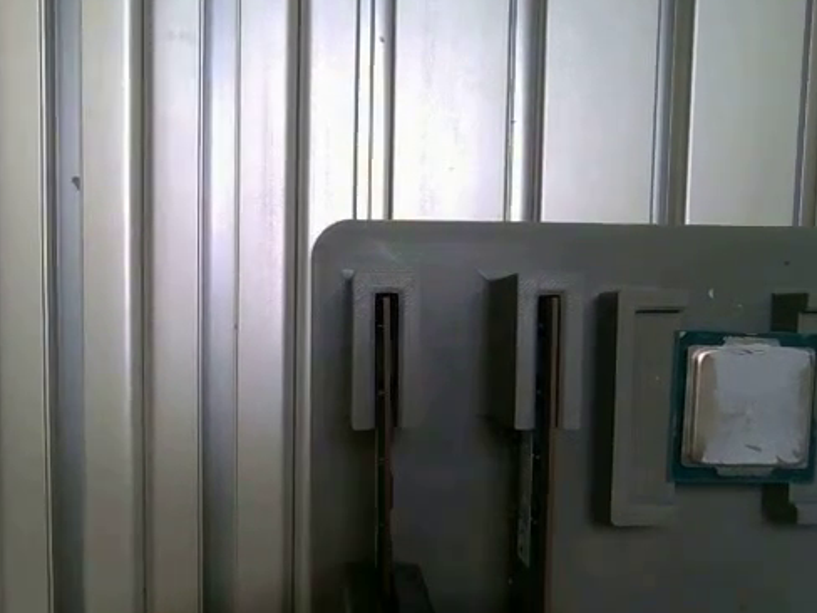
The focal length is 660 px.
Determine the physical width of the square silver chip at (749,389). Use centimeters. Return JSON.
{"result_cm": 3.2}
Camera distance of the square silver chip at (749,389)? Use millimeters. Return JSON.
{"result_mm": 157}
